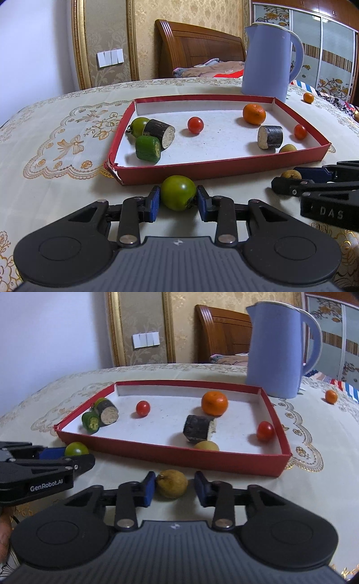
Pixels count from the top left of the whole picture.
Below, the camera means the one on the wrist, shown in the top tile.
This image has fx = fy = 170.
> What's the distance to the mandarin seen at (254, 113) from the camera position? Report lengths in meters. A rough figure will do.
It's about 0.28 meters away.
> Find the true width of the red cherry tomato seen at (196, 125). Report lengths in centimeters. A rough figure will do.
It's about 3 centimeters across.
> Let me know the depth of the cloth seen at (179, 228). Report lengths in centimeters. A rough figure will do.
Approximately 14 centimeters.
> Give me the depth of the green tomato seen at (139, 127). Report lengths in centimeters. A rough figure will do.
Maybe 24 centimeters.
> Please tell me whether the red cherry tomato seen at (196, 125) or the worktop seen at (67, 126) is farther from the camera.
That's the worktop.
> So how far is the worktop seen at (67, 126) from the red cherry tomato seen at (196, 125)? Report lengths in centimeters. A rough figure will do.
Just about 28 centimeters.
